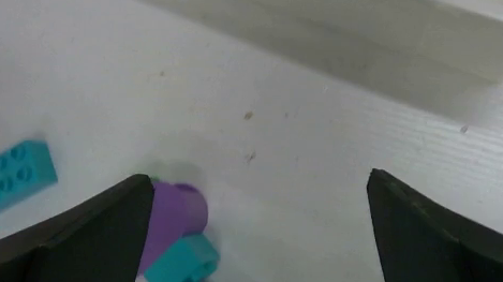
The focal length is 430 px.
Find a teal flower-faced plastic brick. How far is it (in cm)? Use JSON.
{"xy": [18, 172], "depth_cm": 27.9}
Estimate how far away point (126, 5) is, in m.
0.31
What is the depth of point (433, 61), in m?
0.25
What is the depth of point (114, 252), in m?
0.12
